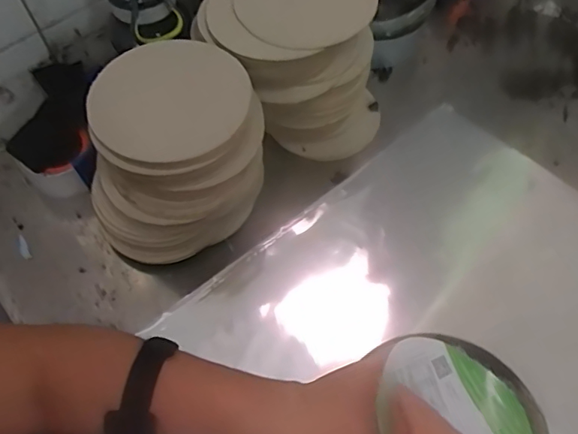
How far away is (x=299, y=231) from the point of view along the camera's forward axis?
0.565 metres

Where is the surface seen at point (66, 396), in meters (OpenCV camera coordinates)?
(-0.159, 0.129, 0.362)

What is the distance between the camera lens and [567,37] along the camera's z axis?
0.738 metres

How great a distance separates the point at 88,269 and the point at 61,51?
0.863 feet

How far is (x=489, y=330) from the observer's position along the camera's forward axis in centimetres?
52.0

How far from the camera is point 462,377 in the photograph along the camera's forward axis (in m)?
0.430

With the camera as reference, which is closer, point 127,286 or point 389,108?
point 127,286

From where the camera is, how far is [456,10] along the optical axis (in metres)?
0.772

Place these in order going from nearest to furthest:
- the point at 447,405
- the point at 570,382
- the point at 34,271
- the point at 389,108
the point at 447,405
the point at 570,382
the point at 34,271
the point at 389,108

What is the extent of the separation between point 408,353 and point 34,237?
42.9 cm

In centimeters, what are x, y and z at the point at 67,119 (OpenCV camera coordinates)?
(-25.5, -11.3, 58.4)

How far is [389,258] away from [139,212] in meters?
0.272

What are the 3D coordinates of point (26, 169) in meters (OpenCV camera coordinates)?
(-0.302, -0.055, 0.583)

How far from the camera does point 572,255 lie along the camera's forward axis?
0.534m

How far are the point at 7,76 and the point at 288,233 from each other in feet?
1.242

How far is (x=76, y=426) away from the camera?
1.199 feet

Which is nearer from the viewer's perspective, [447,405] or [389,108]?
[447,405]

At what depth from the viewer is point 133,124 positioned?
19.35 inches

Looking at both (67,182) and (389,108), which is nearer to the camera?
(67,182)

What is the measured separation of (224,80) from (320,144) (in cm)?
19.2

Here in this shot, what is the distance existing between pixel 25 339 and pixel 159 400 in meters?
0.108

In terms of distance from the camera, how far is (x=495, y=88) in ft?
2.265

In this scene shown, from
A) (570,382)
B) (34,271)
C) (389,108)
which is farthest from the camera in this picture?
(389,108)
